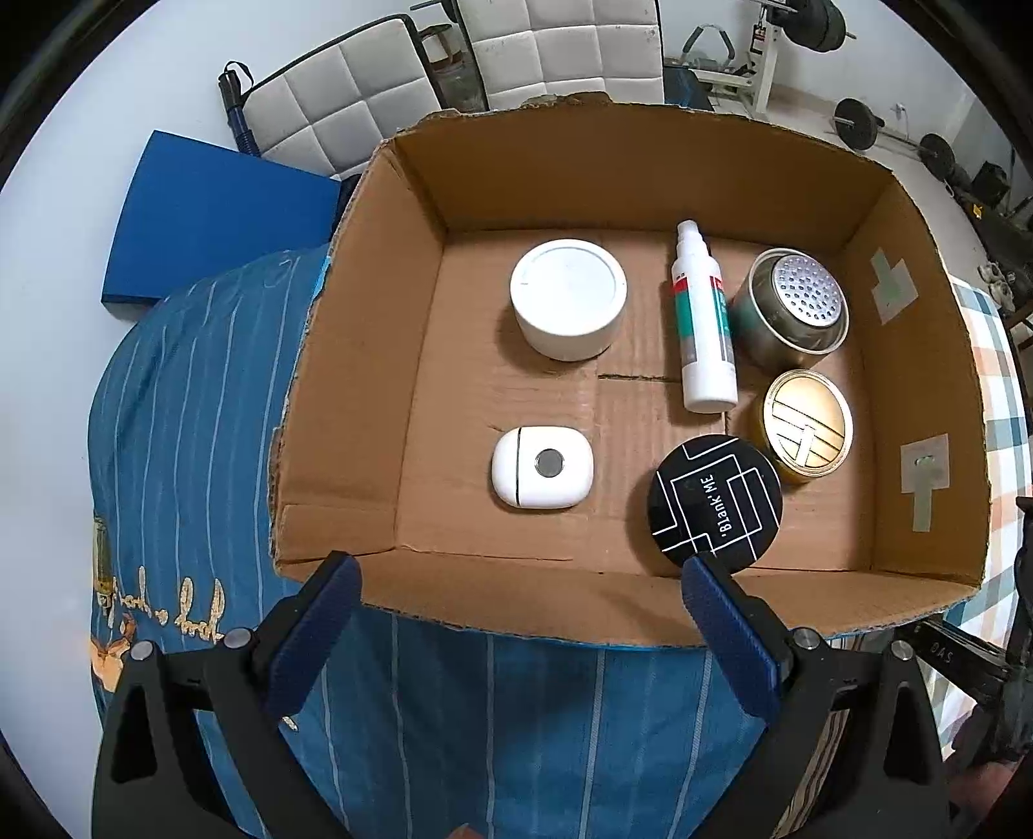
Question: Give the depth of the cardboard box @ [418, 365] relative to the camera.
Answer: I'd estimate 25.3cm.

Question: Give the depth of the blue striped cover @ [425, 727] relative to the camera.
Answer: I'd estimate 20.5cm.

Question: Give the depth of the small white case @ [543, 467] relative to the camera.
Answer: I'd estimate 20.5cm.

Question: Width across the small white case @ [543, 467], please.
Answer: Looks like 5.4cm.

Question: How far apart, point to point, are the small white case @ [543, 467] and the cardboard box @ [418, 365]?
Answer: Just about 11.2cm.

